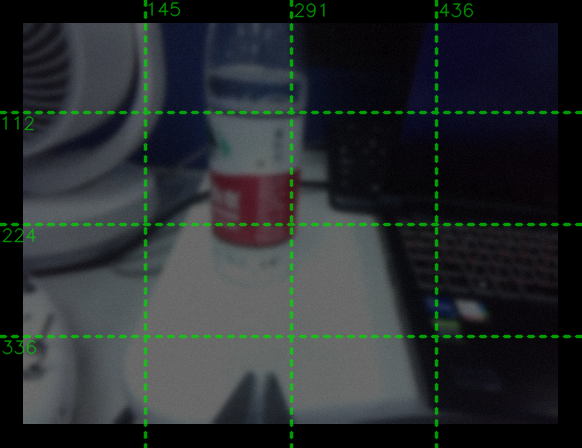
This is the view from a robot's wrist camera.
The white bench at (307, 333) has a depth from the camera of 24.1 centimetres.
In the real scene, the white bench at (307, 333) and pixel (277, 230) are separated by 7.2 centimetres, point to point.
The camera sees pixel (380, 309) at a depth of 26.6 centimetres.
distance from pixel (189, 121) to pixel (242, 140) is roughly 39.2 centimetres
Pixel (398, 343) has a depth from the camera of 23.9 centimetres.
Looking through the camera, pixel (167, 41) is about 52.1 centimetres away.
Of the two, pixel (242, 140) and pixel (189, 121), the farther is pixel (189, 121).
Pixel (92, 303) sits 32.8 centimetres from the camera.
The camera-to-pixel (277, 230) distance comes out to 26.1 centimetres.
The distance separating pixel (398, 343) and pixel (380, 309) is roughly 3.2 centimetres.
